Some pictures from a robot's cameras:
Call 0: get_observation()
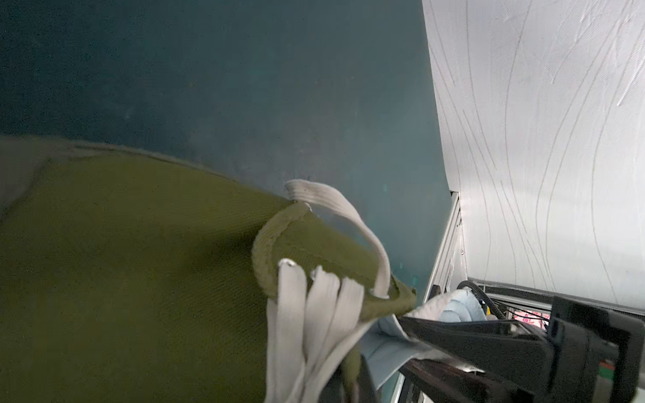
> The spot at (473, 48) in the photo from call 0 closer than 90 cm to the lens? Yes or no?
Yes
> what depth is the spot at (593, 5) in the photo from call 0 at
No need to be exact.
The spot at (593, 5) in the photo from call 0 sits about 33 cm away.
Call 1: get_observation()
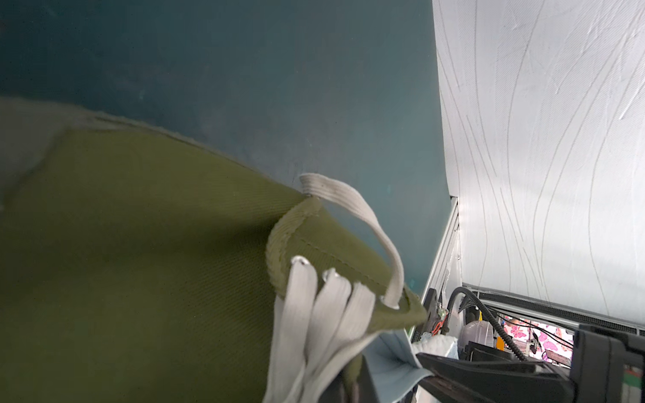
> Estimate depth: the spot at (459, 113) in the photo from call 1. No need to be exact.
I'd estimate 48 cm.
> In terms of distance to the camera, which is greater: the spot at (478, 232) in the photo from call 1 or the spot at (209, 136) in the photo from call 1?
Probably the spot at (478, 232) in the photo from call 1.
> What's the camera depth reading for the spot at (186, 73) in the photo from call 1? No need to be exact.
Roughly 13 cm from the viewpoint.
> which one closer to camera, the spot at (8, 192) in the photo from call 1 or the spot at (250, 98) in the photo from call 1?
The spot at (8, 192) in the photo from call 1 is closer.
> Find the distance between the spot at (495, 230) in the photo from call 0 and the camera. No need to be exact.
Somewhere near 60 cm.
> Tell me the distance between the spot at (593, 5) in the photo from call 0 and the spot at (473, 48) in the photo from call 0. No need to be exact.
roughly 13 cm
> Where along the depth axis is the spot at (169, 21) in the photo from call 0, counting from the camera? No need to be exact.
That's 13 cm.
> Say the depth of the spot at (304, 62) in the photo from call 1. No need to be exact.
18 cm, roughly.
